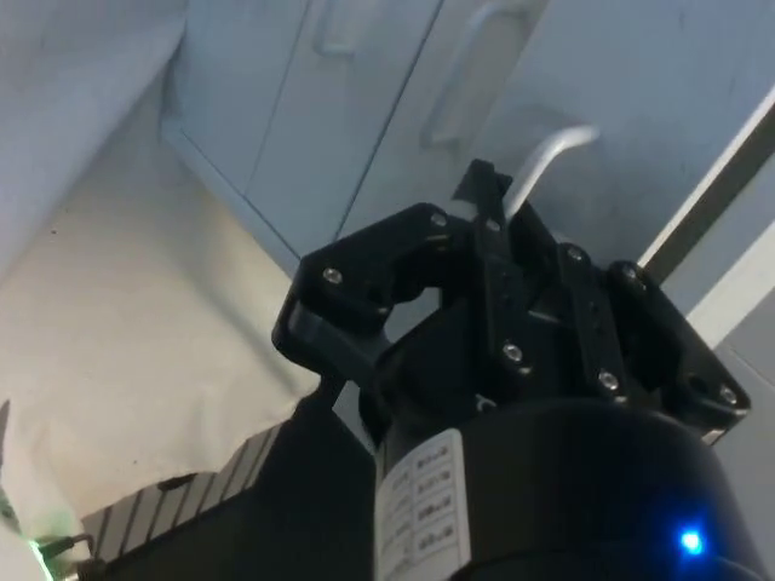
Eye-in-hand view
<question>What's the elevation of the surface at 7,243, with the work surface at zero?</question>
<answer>19 mm</answer>
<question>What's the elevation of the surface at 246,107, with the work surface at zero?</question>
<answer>68 mm</answer>
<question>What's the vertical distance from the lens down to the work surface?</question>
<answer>368 mm</answer>
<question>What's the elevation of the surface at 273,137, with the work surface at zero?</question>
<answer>97 mm</answer>
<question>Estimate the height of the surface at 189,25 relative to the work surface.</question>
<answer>0 mm</answer>
